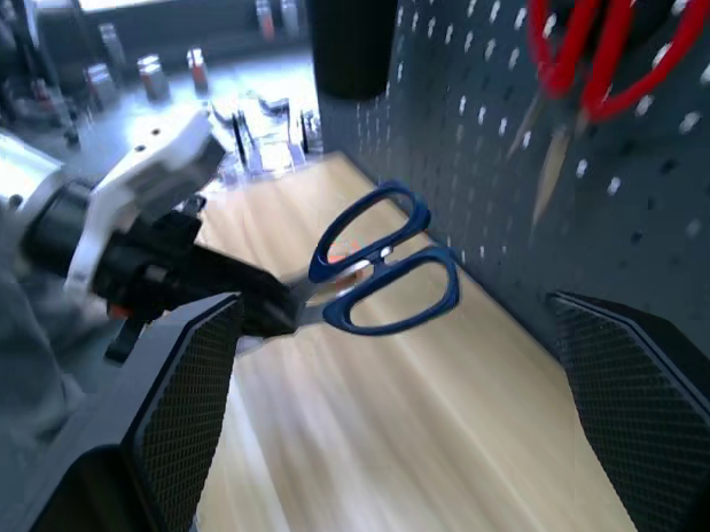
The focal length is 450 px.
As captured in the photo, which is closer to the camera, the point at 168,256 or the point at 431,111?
the point at 168,256

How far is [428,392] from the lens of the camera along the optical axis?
346 millimetres

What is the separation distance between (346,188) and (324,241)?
0.303 m

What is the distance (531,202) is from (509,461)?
17.9 centimetres

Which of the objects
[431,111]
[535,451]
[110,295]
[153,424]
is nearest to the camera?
[153,424]

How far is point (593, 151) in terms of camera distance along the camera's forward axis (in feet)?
0.847

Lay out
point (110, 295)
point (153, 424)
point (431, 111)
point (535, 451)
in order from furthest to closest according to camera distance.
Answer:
point (431, 111)
point (535, 451)
point (110, 295)
point (153, 424)

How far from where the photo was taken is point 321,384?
1.173 feet

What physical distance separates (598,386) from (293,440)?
275mm

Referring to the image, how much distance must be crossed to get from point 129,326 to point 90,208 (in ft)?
0.211

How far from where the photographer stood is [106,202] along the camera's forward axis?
19.6 centimetres

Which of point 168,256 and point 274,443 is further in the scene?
point 274,443

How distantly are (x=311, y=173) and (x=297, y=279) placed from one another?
0.345 m

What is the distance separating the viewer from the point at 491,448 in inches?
12.23

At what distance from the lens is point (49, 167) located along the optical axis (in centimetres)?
21.8

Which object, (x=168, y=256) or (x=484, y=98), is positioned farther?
(x=484, y=98)

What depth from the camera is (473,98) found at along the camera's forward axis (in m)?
0.337

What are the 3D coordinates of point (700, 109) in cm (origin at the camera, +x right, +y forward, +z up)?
(15.2, 20.0, 6.9)

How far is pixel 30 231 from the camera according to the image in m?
0.212

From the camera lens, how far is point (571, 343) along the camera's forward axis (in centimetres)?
9.7

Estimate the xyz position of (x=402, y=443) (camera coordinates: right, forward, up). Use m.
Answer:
(0.033, 0.319, -0.124)

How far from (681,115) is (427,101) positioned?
21.9 cm

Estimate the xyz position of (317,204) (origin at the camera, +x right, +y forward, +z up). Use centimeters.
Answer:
(-4.5, 54.8, 7.4)
